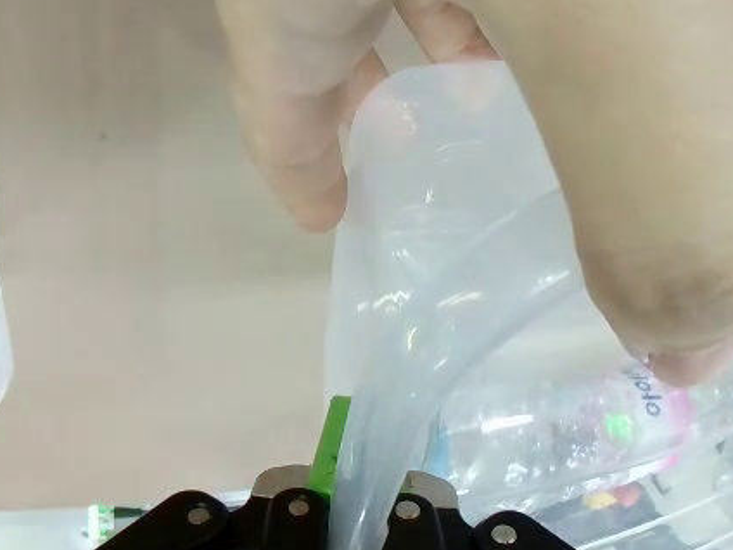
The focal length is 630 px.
> Estimate the camera's range to the spot at [28, 545].
A: 52.3 cm
B: 90.1 cm
A
> So how far away from us is the spot at [123, 116] in this picture?
A: 27.7 cm
B: 45.0 cm
A
> how about the spot at [391, 488], is it farther than 5 cm from the camera
A: Yes
B: No
A
> the camera and the spot at [263, 383] more than 20 cm apart?
A: No
B: Yes
B
> how far away is the spot at [161, 40] from the camera in this shot
A: 15.9 cm
B: 26.0 cm
B
